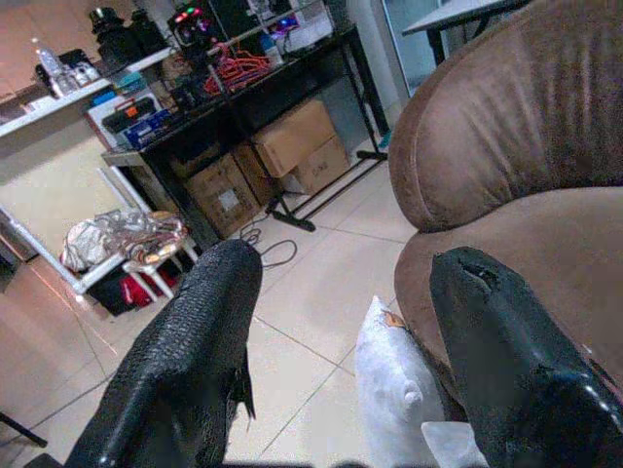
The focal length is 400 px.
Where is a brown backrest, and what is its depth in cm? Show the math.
Location: (518, 117)
Edge pixels: (491, 29), (532, 192)
Apparent span = √((532 - 491)² + (192 - 29)²) = 168 px
Real span ≈ 35.6 cm
Distance = focal length · real span / apparent span = 400 · 35.6 / 168 = 84.8 cm
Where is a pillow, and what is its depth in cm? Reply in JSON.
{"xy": [396, 385], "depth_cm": 63.6}
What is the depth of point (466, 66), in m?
0.826
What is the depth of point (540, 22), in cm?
77.7
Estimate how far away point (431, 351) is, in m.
0.687
